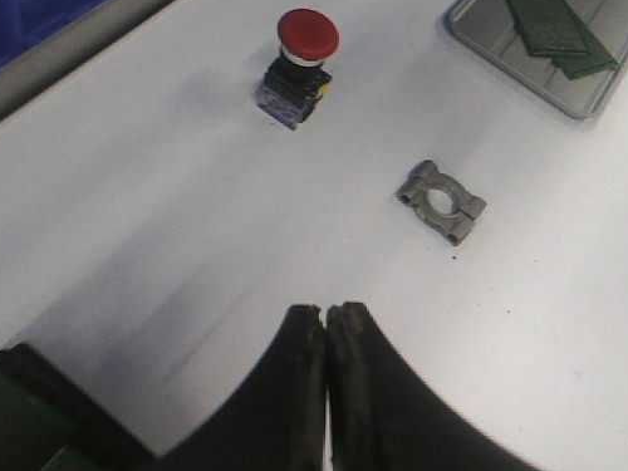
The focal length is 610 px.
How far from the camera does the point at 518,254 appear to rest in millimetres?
426

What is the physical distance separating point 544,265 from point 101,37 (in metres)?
0.341

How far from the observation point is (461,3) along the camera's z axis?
518mm

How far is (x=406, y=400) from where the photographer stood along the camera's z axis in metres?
0.085

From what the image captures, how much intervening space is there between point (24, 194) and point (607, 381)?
37.7 centimetres

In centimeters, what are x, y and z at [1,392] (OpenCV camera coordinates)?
(-11.5, 5.8, 23.4)

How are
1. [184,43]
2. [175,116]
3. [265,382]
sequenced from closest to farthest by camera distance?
[265,382], [175,116], [184,43]

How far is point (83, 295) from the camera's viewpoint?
1.146ft

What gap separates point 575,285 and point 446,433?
0.387 m

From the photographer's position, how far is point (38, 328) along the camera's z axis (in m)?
0.337

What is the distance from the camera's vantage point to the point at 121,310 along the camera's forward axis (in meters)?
0.350

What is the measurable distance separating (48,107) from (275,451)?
379mm

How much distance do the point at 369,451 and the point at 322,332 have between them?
0.146ft

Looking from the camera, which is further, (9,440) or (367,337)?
(9,440)

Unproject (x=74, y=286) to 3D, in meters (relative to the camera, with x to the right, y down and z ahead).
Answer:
(-0.134, 0.029, 0.350)

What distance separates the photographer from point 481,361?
38.5cm

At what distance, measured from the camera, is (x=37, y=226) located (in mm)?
360

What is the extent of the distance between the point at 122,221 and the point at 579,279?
306mm

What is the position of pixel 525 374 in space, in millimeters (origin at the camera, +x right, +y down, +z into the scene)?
(131, 86, 387)

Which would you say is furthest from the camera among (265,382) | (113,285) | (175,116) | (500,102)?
(500,102)

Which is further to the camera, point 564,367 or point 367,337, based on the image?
point 564,367

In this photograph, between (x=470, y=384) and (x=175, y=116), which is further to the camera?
(x=175, y=116)

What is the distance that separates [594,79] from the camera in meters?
0.521
